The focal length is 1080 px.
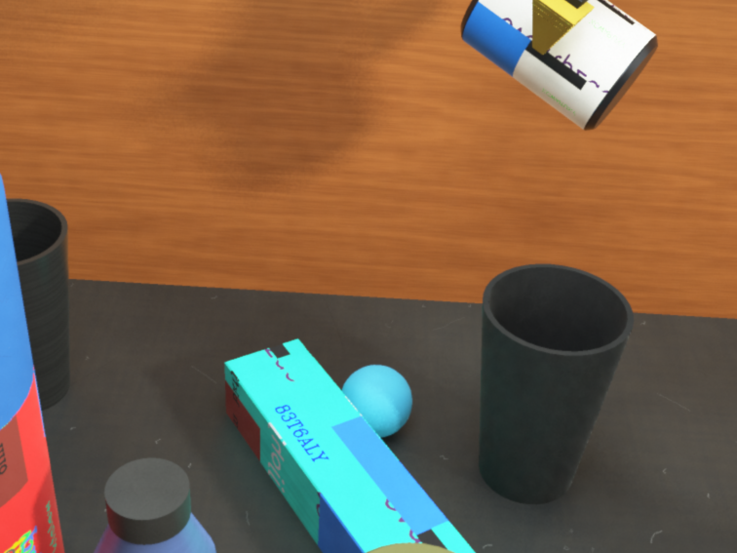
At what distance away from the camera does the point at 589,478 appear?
1.913 ft

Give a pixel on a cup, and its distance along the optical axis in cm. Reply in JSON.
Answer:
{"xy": [541, 383], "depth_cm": 50.6}

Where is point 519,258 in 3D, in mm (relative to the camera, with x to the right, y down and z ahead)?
(141, -16, 1010)

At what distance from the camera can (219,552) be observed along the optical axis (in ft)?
1.733

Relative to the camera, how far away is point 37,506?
16.11 inches

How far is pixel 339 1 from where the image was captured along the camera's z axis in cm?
86.9

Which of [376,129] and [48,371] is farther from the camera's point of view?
[376,129]

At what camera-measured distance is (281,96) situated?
91.9 cm

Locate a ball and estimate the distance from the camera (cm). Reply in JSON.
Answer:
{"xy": [380, 398], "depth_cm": 57.4}

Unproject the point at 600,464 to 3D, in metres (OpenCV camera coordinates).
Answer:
(0.127, 0.103, 0.592)

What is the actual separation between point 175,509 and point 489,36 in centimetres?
41.8

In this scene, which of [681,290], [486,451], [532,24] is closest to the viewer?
[486,451]

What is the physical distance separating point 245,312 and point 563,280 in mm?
223

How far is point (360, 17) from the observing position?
876 millimetres

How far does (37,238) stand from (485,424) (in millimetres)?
262

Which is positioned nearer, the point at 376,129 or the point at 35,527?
the point at 35,527

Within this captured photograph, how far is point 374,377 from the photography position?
58.0 centimetres

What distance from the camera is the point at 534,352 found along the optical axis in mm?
495

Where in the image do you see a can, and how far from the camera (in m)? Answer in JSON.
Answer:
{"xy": [571, 62], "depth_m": 0.672}

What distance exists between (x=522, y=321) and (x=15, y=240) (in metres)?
0.278
